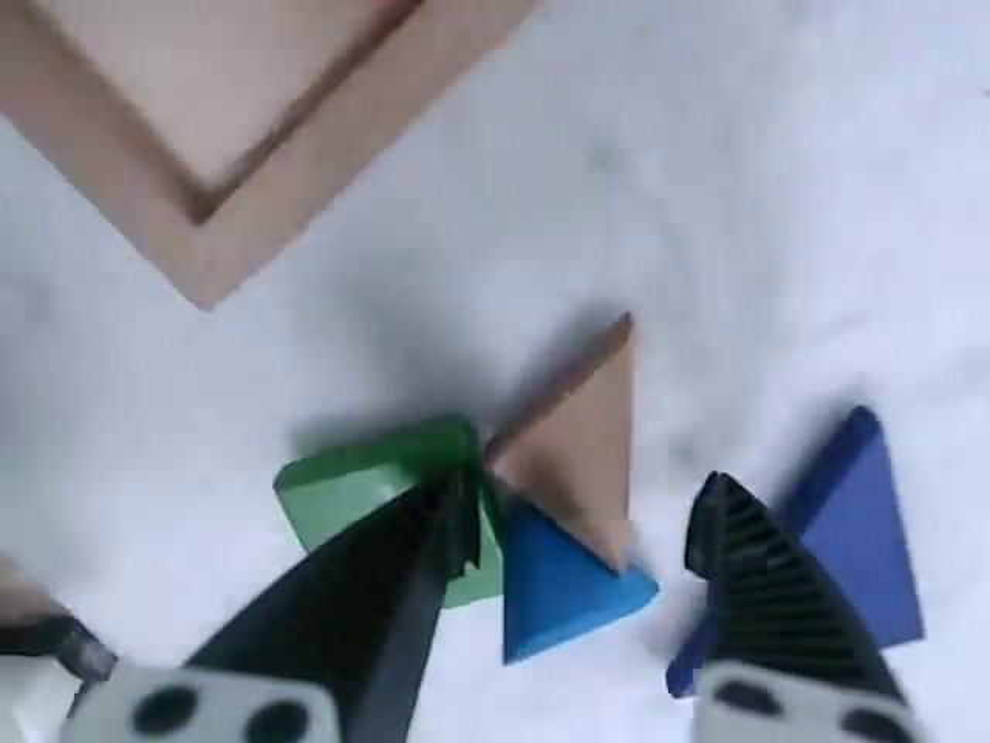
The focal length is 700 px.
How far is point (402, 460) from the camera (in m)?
0.117
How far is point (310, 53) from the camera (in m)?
0.097
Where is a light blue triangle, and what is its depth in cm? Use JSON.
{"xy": [557, 585], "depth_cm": 11.8}
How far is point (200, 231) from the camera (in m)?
0.102
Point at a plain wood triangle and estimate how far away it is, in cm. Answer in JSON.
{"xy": [588, 441], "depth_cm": 11.4}
